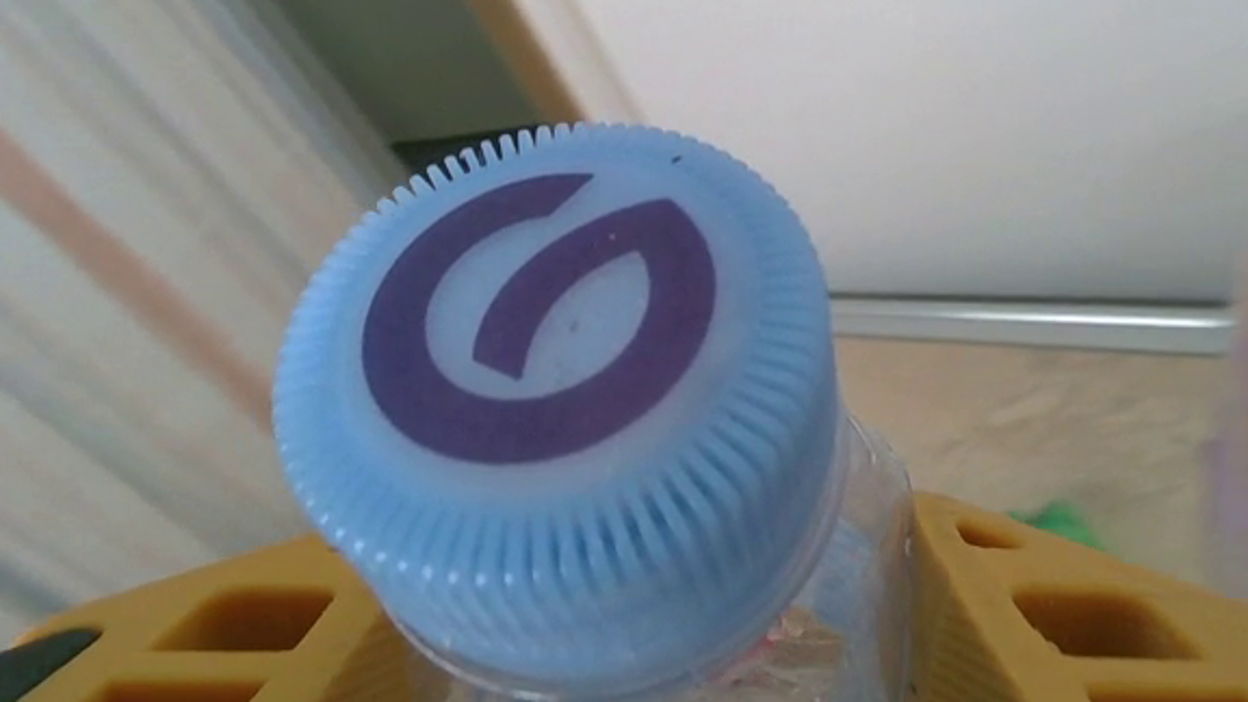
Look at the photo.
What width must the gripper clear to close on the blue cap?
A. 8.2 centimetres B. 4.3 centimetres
B
